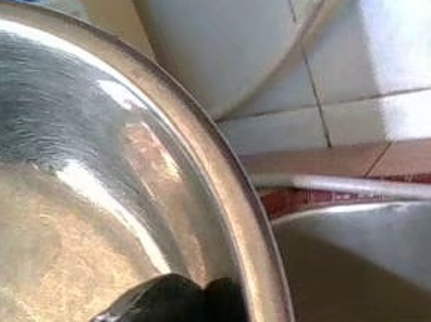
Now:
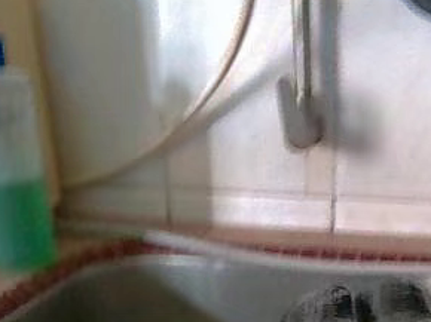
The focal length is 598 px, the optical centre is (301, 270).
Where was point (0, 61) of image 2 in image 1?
out of view
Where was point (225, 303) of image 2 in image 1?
[420, 262]
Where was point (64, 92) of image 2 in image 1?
[164, 2]
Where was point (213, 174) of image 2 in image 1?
[376, 71]
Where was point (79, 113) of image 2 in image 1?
[188, 26]
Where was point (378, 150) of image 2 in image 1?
out of view
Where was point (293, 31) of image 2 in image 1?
out of view
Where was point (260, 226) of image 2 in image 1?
out of view
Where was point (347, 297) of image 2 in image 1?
on the gripper
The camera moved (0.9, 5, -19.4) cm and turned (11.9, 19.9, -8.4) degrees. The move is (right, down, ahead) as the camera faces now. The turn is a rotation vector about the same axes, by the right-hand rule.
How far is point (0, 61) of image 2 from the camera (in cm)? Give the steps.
Same point in image 1: out of view, so can't triangulate
Estimated depth ≈ 48.7 cm
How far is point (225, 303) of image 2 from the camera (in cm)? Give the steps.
Same point in image 1: (420, 262)
Lens distortion: small
Corrected for the turn = (420, 262) rotated by (-11.9, -19.9, 8.4) degrees = (201, 390)
Disparity in y = 390 - 303 = 87 px
Pixels from centre = 390 - 270 = 120 px
Depth = (focal length · move down - pixels from centre · move ahead) / disparity = (598 · 5 - 120 · (-19.4)) / 87 = (2990 - (-2328)) / 87 = 5318 / 87 = 61.1 cm
